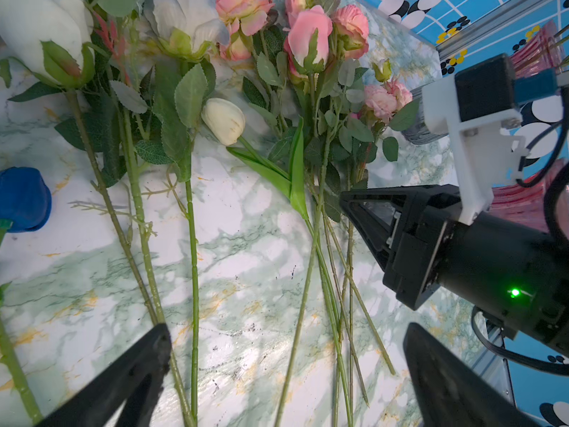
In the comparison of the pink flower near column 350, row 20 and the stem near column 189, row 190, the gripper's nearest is the stem.
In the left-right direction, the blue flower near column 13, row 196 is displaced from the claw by 173 mm left.
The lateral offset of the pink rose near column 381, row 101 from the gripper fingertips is 146 mm right.
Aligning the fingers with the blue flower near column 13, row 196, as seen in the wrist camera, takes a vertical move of 21 mm up.
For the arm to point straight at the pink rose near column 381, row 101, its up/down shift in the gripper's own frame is 51 mm up.
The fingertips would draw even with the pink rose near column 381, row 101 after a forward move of 314 mm.
